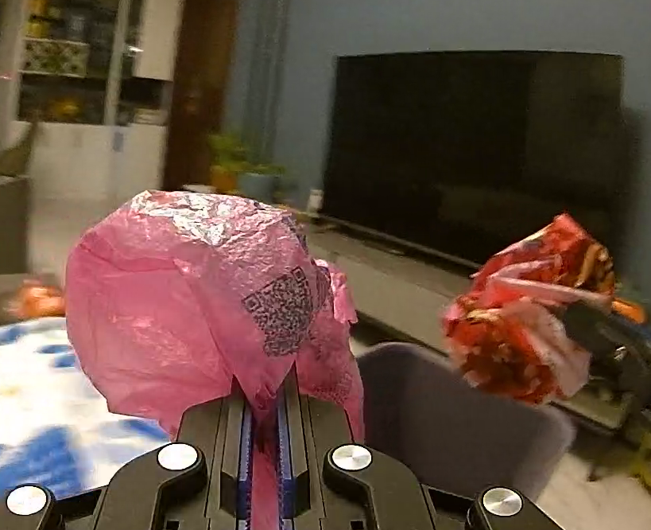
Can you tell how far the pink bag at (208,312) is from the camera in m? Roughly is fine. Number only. 0.1
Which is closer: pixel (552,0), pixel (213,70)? pixel (552,0)
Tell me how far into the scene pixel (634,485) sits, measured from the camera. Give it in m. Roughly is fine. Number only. 1.2
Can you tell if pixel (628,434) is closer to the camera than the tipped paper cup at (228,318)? Not in the image
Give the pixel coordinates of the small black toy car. Not visible
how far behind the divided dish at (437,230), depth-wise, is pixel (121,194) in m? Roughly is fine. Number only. Not in view
